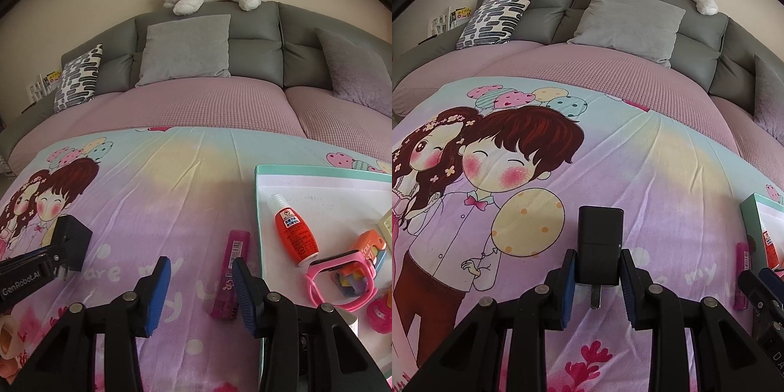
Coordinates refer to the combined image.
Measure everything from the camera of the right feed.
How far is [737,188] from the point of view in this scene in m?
0.214

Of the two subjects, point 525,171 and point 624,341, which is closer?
point 624,341

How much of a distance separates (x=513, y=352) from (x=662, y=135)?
27.6 centimetres

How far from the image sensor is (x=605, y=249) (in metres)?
0.111

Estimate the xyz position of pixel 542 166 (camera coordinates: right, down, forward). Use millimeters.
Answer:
(-45, -30, 179)

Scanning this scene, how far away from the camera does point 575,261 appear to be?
111 mm

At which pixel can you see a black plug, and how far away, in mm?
(600, 241), 113 mm

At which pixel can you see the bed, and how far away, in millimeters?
(672,186), 191 millimeters

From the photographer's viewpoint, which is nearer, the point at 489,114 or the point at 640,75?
the point at 489,114

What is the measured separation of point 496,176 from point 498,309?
0.133 m

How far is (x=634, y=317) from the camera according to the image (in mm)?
65

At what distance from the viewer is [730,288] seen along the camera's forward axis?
0.135 meters

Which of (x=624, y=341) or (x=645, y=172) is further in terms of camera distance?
(x=645, y=172)

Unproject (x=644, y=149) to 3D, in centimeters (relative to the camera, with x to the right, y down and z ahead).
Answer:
(6.8, -5.8, 21.6)

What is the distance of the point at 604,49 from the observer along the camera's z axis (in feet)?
1.688

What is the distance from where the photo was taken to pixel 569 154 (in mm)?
192

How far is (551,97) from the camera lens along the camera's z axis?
10.04 inches

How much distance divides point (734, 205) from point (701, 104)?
1.095 feet

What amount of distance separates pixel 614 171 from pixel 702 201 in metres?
0.112
